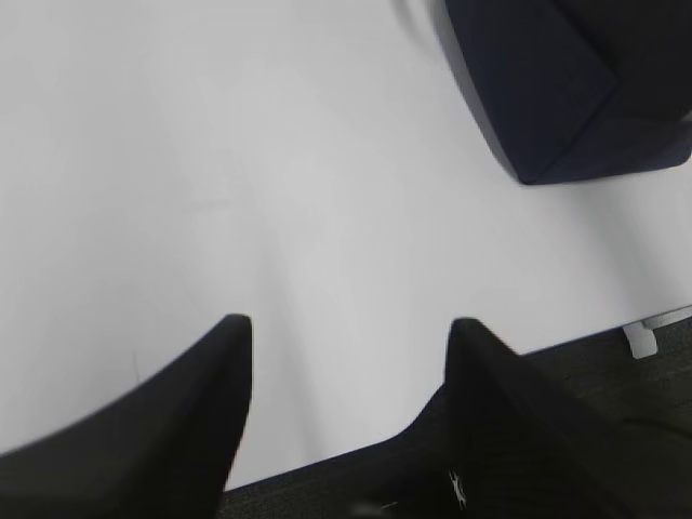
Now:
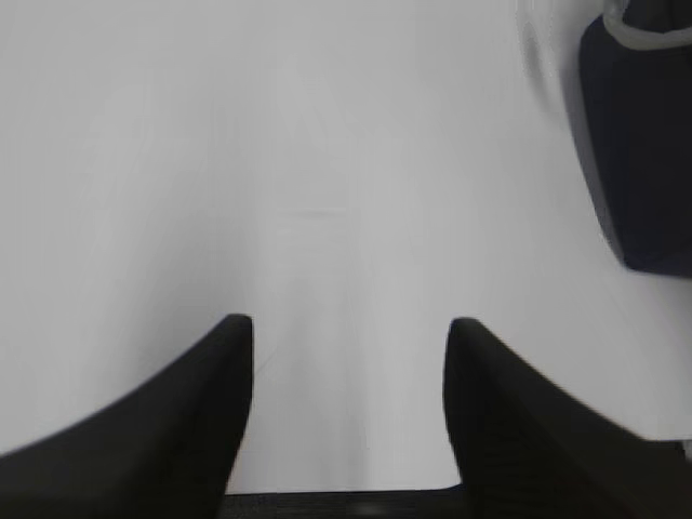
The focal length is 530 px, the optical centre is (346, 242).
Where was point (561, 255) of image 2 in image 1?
[460, 187]
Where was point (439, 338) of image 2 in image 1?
[361, 294]
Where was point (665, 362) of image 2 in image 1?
[571, 265]
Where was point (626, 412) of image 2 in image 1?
[545, 319]
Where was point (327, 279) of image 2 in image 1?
[238, 263]
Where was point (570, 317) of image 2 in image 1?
[479, 243]
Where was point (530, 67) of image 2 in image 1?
[397, 6]
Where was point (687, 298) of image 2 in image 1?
[581, 201]
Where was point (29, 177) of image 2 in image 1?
out of view
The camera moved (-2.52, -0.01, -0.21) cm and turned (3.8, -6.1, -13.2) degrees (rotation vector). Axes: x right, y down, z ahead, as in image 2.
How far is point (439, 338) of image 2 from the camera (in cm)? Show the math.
In image 1: (361, 294)
Lens distortion: small
Without the rotation = (361, 294) rotated by (-3.8, 6.1, 13.2) degrees = (401, 339)
Shift in x = 401 − 439 = -38 px
Pixels from centre = 401 − 346 = 55 px
Depth = (focal length × move right − pixels from centre × move ahead) / shift = (530 × (-2.52) − 55 × (-0.21)) / (-38) = (-1335.6 − (-11.55)) / (-38) = -1324.05 / (-38) = 34.8 cm
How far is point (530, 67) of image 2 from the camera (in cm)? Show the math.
In image 1: (397, 6)
Lens distortion: small
Without the rotation = (397, 6) rotated by (-3.8, 6.1, 13.2) degrees = (501, 66)
Shift in x = 501 − 530 = -29 px
Pixels from centre = 501 − 346 = 155 px
Depth = (focal length × move right − pixels from centre × move ahead) / shift = (530 × (-2.52) − 155 × (-0.21)) / (-29) = (-1335.6 − (-32.55)) / (-29) = -1303.05 / (-29) = 44.9 cm
